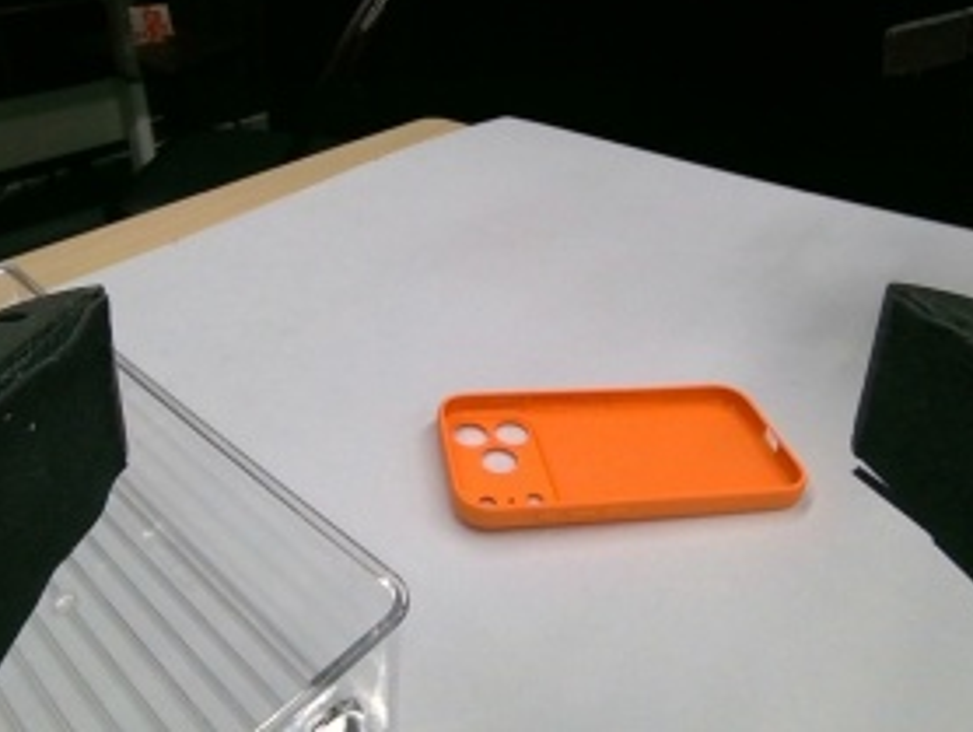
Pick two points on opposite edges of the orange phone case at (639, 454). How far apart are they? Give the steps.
Physical size ~ 15.5 cm
Edge pixels: (447, 462), (790, 449)
Size in the image = sqrt((790 - 447)**2 + (462 - 449)**2) = 343 px
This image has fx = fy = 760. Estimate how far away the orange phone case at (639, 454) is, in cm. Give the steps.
Depth = focal length * physical size / size in the image = 760 * 15.5 / 343 = 34.3 cm
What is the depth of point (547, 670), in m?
0.249
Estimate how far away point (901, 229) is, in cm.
56.8
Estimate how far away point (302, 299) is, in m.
0.451
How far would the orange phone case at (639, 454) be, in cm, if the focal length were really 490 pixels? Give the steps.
Depth = focal length * physical size / size in the image = 490 * 15.5 / 343 = 22.1 cm
